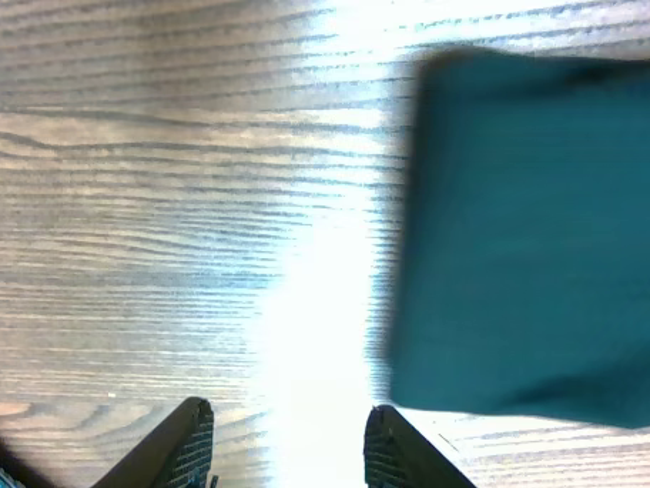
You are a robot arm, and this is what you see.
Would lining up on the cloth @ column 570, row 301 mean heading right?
Yes
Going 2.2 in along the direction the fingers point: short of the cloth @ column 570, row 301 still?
Yes
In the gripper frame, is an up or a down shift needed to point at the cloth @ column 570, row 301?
Down
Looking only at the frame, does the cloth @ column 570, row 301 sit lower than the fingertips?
No
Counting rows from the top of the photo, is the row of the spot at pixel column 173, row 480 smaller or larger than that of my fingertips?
Larger
